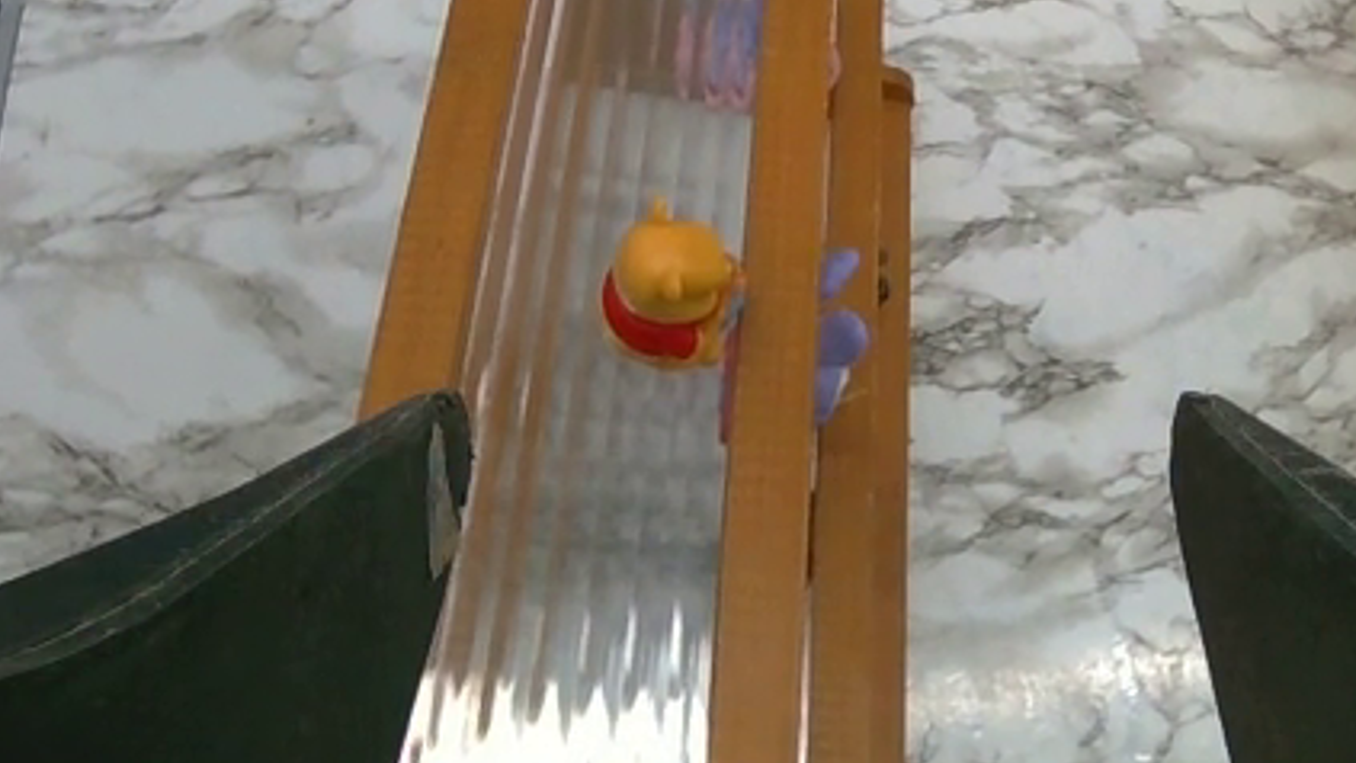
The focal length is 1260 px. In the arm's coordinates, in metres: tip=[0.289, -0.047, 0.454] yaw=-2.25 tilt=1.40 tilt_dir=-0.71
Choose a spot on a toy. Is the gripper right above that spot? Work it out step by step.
Toy: pixel (671, 286)
Going straight down, the gripper lands at: (711, 678)
Offset right in the picture ~ -0.016 m
Offset up in the picture ~ 0.071 m
Picture right, in the arm's axes = (cos(yaw), sin(yaw)) = (cos(-2.25), sin(-2.25)) = (-0.628, -0.778)
Picture up, in the arm's axes = (-sin(yaw), cos(yaw)) = (0.778, -0.628)
Move = offset right * picture right + offset up * picture up = -0.016 * (-0.628, -0.778) + 0.071 * (0.778, -0.628) = (0.065, -0.032) m
Goal = tip + move = (0.289, -0.047) + (0.065, -0.032) = (0.354, -0.079) m
Length of the move = sqrt(0.065**2 + (-0.032)**2) = 0.072 m
Lined up (within 0.02 m)? 0.072 >= 0.02, so no
